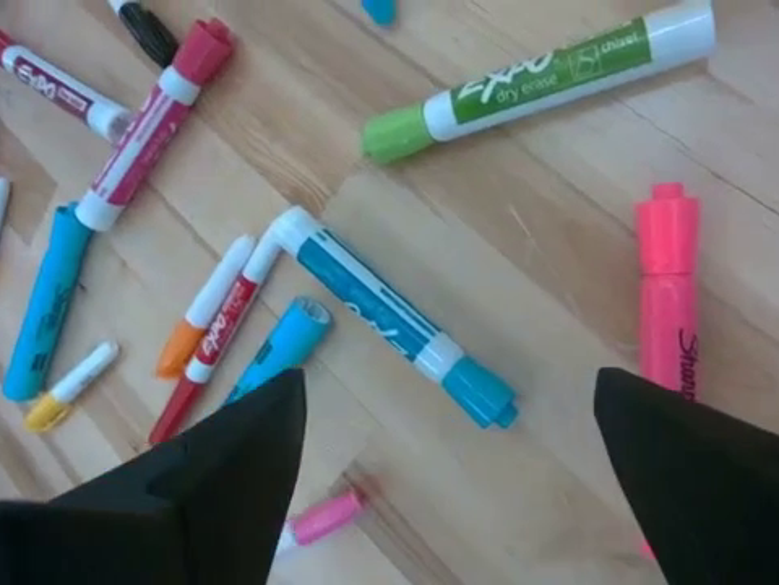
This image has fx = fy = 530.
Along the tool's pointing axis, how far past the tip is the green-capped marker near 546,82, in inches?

To be level with the green-capped marker near 546,82, the gripper must still advance 3.6 inches.

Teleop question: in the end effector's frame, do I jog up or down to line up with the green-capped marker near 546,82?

For pointing at the green-capped marker near 546,82, the required vertical shift in gripper coordinates is up.

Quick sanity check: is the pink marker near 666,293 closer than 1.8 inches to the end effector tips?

no

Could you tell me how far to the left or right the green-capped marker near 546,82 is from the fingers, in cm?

With respect to the gripper tips, the lateral displacement of the green-capped marker near 546,82 is 3.7 centimetres right.

